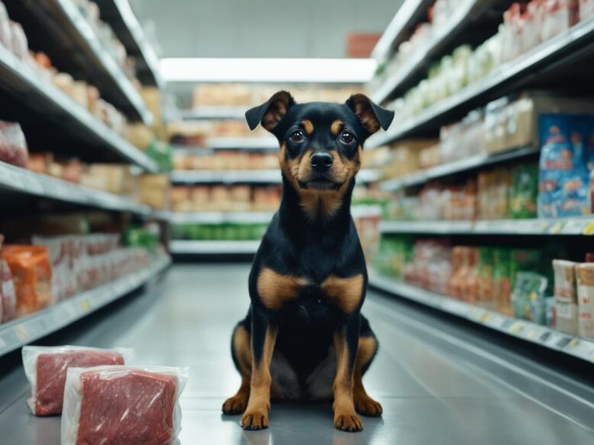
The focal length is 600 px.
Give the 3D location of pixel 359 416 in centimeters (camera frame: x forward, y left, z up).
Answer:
(181, -19, -59)

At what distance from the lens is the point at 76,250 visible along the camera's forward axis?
340 centimetres

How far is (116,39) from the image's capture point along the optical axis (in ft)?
18.9

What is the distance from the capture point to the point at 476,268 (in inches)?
141

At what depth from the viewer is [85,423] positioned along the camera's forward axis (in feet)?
4.81

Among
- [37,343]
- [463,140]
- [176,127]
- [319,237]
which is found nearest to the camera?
[319,237]

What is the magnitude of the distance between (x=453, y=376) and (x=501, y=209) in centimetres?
122

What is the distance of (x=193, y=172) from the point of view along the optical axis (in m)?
9.49

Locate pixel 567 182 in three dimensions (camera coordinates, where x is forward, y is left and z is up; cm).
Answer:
(271, -121, 18)

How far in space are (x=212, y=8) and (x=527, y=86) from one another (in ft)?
25.0

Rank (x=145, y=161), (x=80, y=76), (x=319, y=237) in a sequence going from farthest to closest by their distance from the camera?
(x=145, y=161) → (x=80, y=76) → (x=319, y=237)

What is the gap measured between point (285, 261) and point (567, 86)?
7.10 ft

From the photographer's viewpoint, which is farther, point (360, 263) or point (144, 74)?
point (144, 74)

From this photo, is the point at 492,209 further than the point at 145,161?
No

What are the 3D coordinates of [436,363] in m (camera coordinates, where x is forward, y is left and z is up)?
(2.74, -0.64, -0.64)

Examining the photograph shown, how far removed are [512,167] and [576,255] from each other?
0.56 meters

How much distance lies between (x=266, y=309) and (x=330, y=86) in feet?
28.1

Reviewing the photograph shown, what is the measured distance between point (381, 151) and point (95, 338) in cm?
622

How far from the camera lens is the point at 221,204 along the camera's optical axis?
942 centimetres

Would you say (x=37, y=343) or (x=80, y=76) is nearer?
(x=37, y=343)

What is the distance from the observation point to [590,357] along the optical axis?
2.16 m

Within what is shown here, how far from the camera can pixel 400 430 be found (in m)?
1.72

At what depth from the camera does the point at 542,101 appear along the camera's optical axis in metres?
2.89
